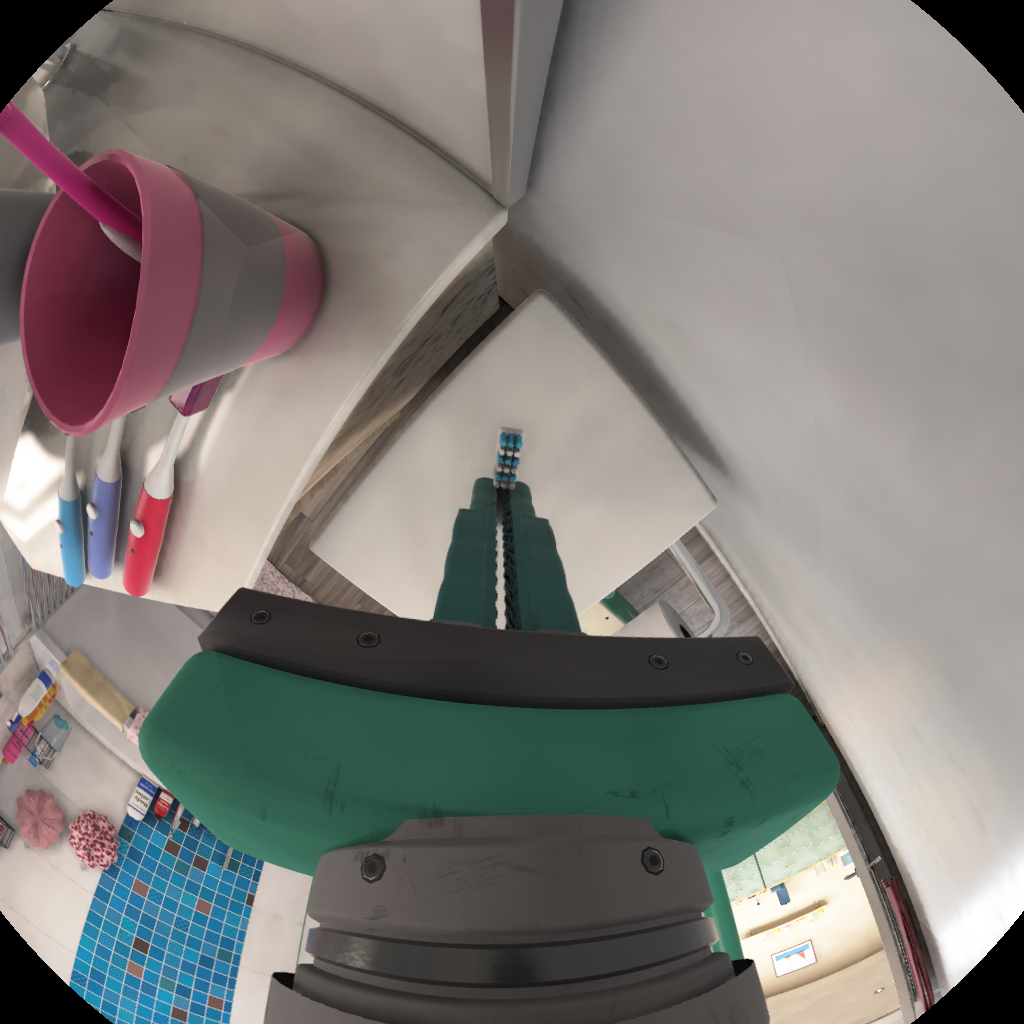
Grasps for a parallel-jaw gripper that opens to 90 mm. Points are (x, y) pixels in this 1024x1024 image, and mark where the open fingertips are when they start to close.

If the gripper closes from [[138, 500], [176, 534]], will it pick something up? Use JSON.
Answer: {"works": true}

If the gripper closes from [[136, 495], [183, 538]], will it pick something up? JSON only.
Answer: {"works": true}

